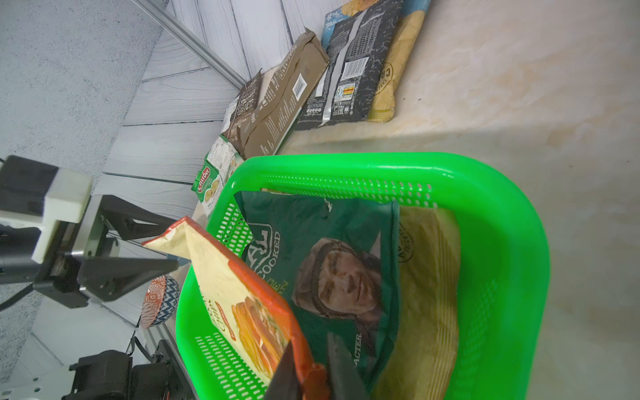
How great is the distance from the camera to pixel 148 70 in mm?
607

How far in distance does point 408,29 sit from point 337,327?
1.134 feet

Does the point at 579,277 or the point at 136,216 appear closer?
the point at 579,277

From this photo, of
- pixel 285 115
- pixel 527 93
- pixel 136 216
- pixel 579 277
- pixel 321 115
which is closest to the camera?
pixel 579 277

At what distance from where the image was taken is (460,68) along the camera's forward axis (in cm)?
26.1

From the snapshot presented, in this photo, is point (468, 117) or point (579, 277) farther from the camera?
point (468, 117)

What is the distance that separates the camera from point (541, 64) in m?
0.211

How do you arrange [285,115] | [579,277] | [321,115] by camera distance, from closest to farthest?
[579,277] < [321,115] < [285,115]

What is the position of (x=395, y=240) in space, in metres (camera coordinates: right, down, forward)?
(0.064, 0.020, 0.178)

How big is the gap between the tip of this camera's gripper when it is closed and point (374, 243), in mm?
116

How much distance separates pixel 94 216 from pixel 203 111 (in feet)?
1.939

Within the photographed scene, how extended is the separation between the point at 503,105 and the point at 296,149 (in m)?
0.303

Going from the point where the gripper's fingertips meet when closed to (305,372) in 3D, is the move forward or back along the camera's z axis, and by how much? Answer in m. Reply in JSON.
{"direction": "back", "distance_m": 0.026}

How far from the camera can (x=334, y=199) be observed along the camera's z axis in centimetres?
25.4

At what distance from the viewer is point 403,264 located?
20.5cm

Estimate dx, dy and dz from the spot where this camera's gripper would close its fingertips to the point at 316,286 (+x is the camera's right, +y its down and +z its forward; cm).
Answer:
(0.0, 1.8, 13.0)

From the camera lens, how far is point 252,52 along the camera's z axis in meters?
0.630

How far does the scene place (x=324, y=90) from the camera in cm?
36.8

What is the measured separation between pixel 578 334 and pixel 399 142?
22.0 centimetres

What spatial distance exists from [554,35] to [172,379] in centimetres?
70.0

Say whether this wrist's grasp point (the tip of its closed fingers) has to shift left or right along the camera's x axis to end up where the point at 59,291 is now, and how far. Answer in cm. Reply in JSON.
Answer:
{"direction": "left", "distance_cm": 23.2}

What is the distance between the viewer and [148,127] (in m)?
0.618

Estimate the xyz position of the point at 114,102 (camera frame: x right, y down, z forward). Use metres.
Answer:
(-0.509, -0.262, 0.567)

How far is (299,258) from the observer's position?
26.1 centimetres

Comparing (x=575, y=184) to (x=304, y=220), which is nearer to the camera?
(x=575, y=184)

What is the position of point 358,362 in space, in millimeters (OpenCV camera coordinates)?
(37, 121, 194)

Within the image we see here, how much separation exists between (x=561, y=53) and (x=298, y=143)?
1.119ft
